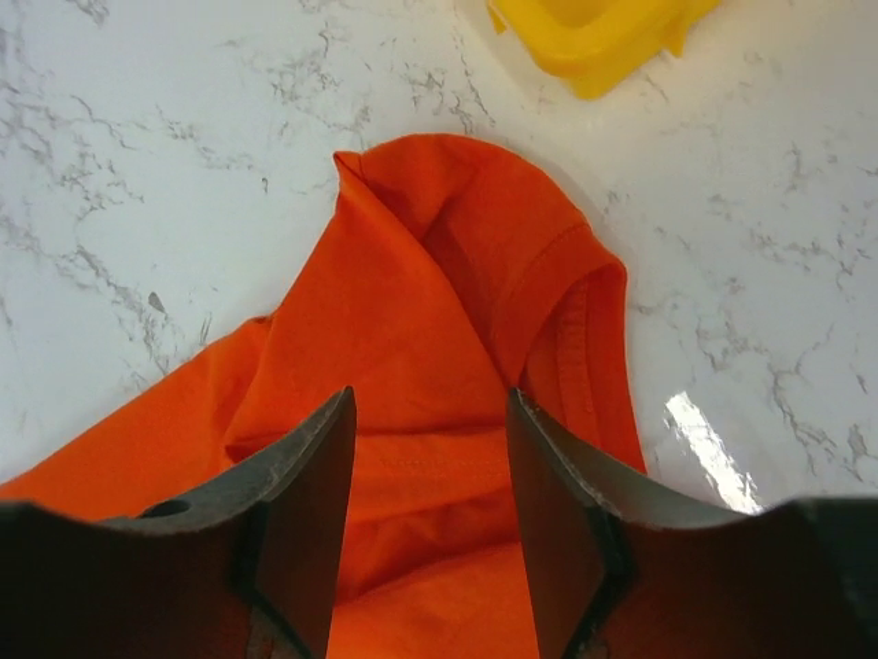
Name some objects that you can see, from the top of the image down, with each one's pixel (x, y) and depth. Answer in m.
yellow plastic container: [591, 45], 0.168 m
orange cloth: [449, 275], 0.238 m

